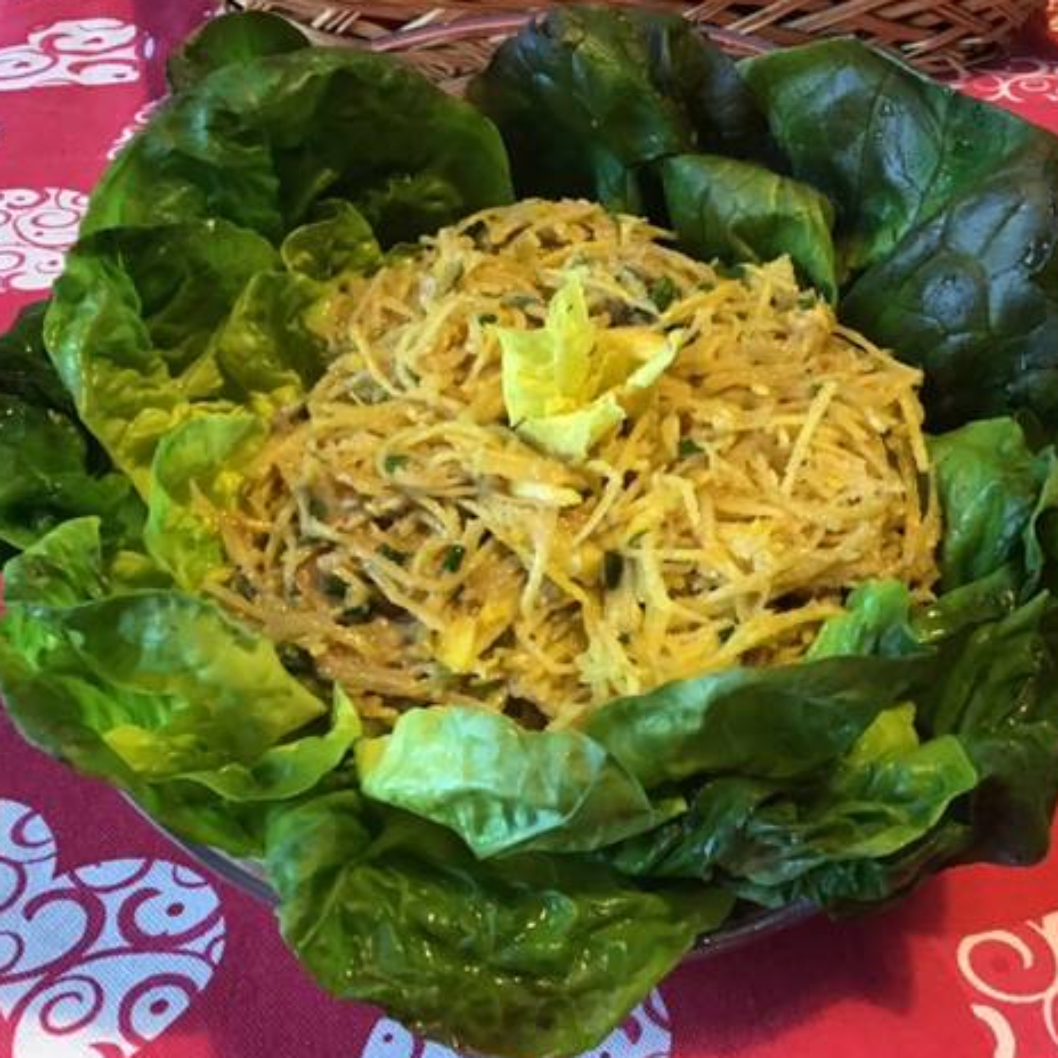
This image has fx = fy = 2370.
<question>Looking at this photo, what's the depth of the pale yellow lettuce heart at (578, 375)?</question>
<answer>0.636 m</answer>
